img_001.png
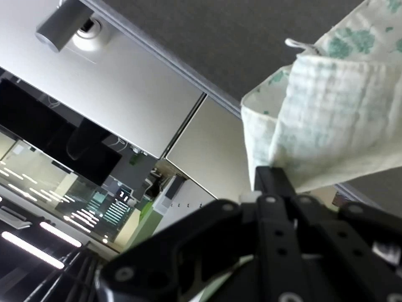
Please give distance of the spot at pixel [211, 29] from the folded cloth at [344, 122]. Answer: about 38.1 centimetres
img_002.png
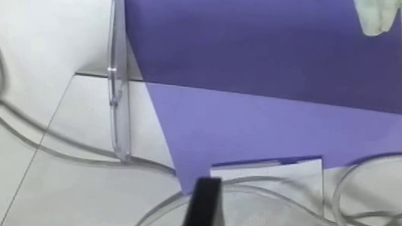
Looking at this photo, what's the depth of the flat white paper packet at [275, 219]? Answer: about 65.1 centimetres
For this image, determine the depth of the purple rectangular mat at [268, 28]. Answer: about 53.1 centimetres
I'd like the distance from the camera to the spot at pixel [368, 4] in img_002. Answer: about 48.5 centimetres
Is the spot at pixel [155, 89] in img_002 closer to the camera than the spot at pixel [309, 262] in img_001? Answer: no
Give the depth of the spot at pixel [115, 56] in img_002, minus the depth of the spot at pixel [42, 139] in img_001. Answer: -253.8 centimetres
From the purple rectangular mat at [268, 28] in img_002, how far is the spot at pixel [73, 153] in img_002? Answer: about 25.6 centimetres
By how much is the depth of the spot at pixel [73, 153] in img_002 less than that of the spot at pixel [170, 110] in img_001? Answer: 11.0 centimetres
